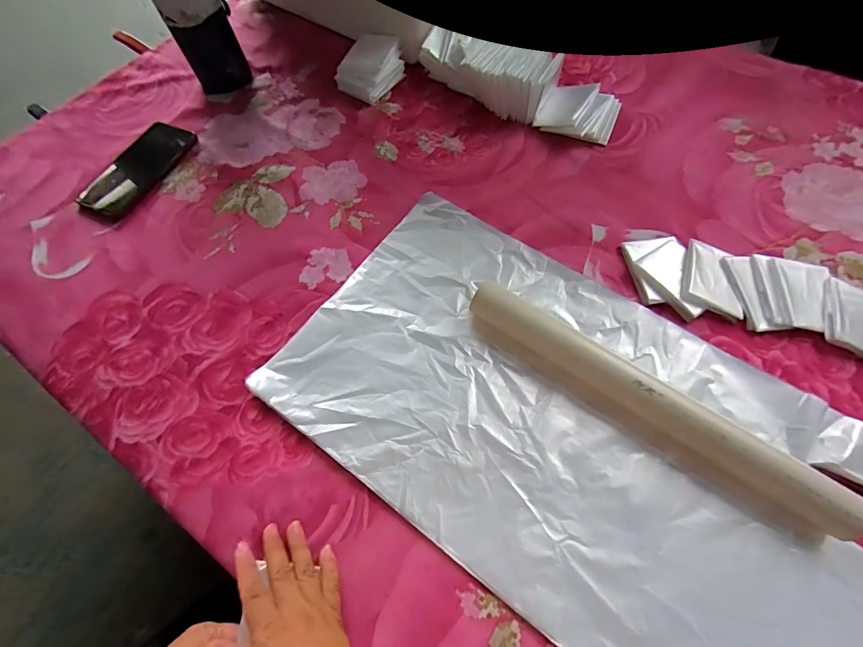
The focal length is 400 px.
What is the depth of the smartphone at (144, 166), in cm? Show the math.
Edge pixels: (92, 214), (181, 128)
Physical span across the line of sight: about 16.9 cm
Apparent span = sqrt((181 - 92)^2 + (214 - 128)^2) = 124 px
Depth = focal length * physical span / apparent span = 400 * 16.9 / 124 = 54.5 cm
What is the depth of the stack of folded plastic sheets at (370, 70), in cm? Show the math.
Edge pixels: (335, 75), (405, 74)
Physical span across the line of sight: about 10.3 cm
Apparent span = sqrt((405 - 335)^2 + (75 - 74)^2) = 70 px
Depth = focal length * physical span / apparent span = 400 * 10.3 / 70 = 58.9 cm
